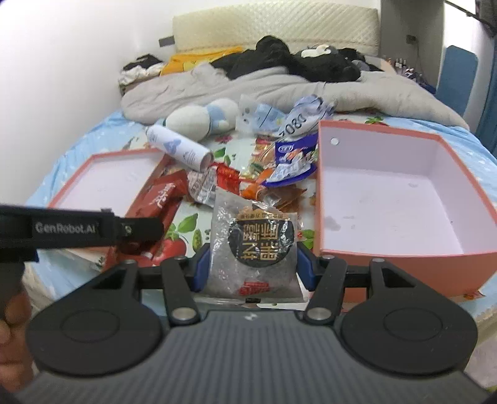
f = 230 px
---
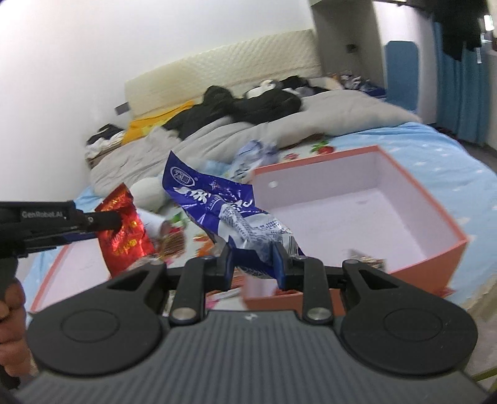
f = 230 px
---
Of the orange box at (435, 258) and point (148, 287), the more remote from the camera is the orange box at (435, 258).
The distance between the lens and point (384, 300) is 2.2 inches.
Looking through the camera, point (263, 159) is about 27.3 inches away.
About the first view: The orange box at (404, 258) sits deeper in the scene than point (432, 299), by 5.6 inches.
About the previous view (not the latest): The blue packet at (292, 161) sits 17.2 inches from the camera.
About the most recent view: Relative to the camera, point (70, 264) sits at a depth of 21.6 inches.
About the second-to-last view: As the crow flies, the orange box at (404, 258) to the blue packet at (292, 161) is 11.3 inches.
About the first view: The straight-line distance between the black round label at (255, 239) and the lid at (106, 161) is 28.4 inches.
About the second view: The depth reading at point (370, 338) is 1.7 inches.
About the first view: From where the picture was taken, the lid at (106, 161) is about 25.5 inches away.
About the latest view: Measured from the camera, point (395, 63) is 51.9 inches away.
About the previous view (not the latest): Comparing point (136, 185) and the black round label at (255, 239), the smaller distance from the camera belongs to the black round label at (255, 239).
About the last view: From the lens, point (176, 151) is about 34.7 inches away.
